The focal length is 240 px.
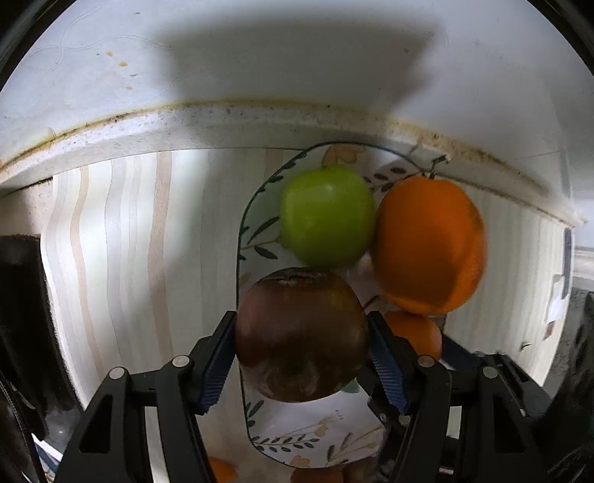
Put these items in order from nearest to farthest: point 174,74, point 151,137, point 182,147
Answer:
point 174,74 < point 151,137 < point 182,147

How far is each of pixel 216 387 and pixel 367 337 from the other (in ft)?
0.218

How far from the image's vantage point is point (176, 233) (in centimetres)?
14.7

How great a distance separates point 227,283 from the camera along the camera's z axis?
0.505 feet

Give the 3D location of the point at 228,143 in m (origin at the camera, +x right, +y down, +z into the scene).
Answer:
(-0.045, -0.066, 0.142)

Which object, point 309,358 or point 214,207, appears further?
point 214,207

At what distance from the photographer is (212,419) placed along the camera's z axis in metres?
0.152

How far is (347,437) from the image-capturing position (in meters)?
0.160

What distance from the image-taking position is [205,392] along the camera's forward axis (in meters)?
0.060

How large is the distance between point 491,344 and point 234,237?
0.327m

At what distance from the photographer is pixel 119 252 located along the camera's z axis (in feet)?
0.459

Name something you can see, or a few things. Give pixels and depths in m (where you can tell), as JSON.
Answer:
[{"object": "dark brown fruit", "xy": [300, 334], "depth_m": 0.081}, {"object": "raised counter ledge", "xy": [223, 123], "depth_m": 0.114}, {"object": "green apple", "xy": [327, 217], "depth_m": 0.105}, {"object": "floral oval plate", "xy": [319, 441], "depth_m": 0.156}, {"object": "stained white wall", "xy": [261, 50]}]

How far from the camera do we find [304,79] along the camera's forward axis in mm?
93

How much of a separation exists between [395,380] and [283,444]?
154mm

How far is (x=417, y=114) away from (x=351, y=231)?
0.278 feet

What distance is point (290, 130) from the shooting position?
0.414 feet

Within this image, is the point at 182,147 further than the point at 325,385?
Yes

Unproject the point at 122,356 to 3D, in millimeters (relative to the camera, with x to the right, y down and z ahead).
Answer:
(-150, 95, 140)
